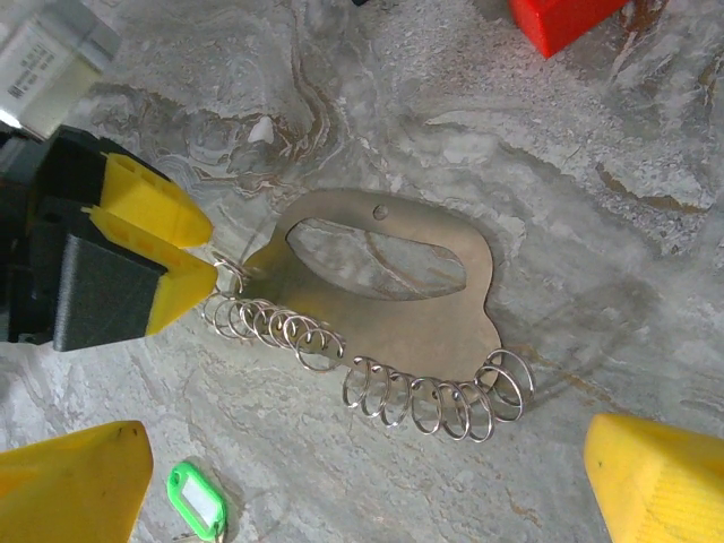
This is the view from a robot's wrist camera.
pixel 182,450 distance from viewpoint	24.7 cm
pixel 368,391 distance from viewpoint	20.0 cm
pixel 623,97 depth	17.3 cm
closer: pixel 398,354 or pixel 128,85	pixel 398,354
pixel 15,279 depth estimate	16.3 cm
